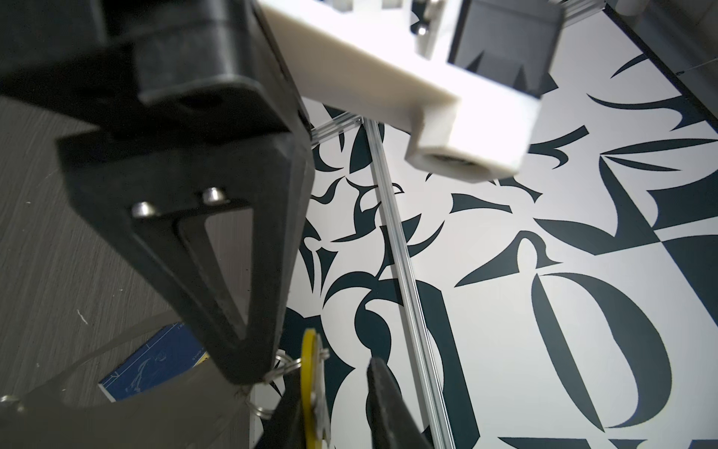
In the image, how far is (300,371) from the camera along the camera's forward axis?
8.3 cm

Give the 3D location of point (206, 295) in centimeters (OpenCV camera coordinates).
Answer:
(-4.9, 2.3, 9.1)

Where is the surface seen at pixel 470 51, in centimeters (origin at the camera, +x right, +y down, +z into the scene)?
(3.6, -4.6, 7.1)

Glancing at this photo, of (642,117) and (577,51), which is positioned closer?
(642,117)

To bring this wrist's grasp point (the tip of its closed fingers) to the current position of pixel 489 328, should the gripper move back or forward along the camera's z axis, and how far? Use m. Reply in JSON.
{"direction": "forward", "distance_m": 0.363}

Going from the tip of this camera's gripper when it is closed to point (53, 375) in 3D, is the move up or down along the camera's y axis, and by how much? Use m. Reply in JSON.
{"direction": "down", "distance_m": 0.125}

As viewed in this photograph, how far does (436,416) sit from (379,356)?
13.8 cm

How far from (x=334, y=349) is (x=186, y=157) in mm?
577

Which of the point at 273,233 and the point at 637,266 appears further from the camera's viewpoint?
the point at 637,266

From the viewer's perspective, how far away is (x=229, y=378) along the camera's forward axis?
9.1 cm

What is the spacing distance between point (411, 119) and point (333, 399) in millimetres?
592

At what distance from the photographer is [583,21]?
0.55m

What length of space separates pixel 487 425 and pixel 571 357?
16.9cm

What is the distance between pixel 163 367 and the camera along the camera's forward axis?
0.42m

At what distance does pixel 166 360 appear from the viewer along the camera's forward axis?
0.43m

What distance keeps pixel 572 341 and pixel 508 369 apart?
107 millimetres

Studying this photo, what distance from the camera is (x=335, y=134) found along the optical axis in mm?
767

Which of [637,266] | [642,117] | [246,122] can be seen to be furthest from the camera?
[642,117]

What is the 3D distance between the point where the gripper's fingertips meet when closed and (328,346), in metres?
0.53

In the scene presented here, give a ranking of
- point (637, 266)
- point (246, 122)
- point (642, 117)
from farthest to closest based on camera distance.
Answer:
point (642, 117) > point (637, 266) > point (246, 122)

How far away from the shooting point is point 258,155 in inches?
2.74

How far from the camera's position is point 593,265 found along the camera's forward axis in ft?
1.38

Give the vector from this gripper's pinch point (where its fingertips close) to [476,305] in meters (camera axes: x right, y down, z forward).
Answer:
(0.256, 0.089, 0.383)

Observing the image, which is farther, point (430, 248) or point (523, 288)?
point (430, 248)

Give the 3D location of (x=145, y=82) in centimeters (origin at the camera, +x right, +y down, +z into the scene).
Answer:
(-3.6, -2.5, 4.6)

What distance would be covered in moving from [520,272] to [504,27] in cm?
50.0

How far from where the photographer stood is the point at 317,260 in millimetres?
664
